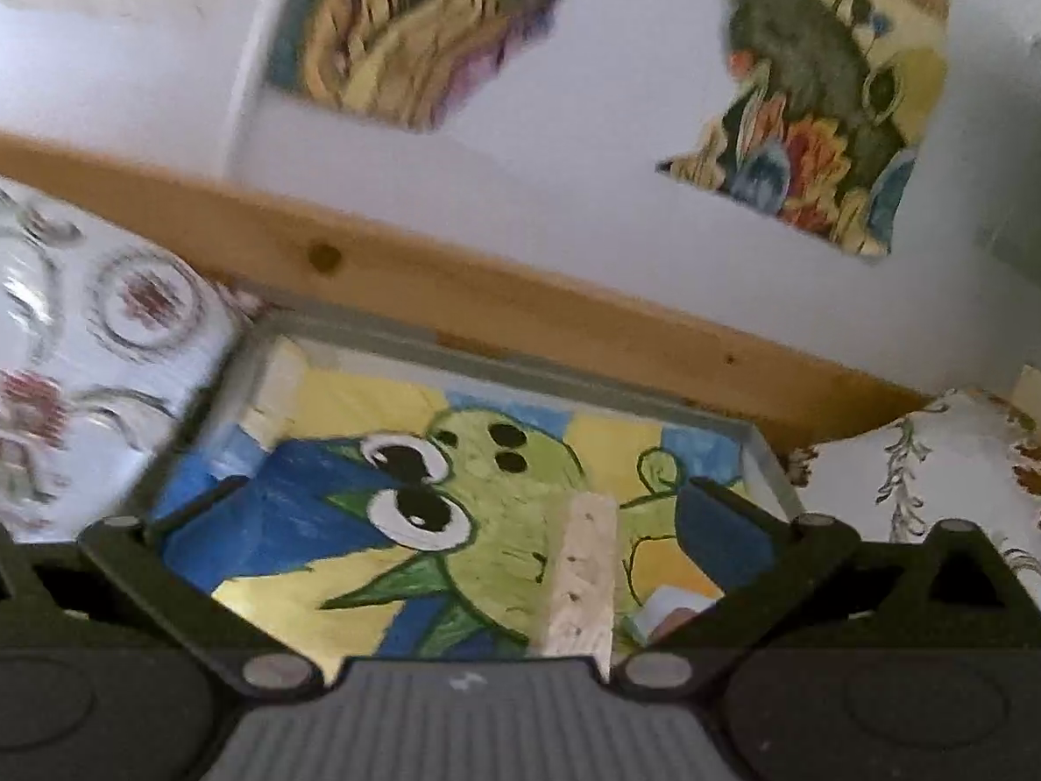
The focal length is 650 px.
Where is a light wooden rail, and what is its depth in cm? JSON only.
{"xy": [464, 278], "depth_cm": 40.1}
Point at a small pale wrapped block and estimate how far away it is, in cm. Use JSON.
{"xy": [276, 392], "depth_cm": 36.3}
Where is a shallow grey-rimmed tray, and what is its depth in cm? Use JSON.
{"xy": [758, 444], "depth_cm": 42.4}
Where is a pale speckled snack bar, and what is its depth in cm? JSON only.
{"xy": [584, 580], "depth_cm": 27.3}
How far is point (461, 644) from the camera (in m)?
0.265
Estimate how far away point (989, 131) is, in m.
0.451
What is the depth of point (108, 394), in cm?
26.1
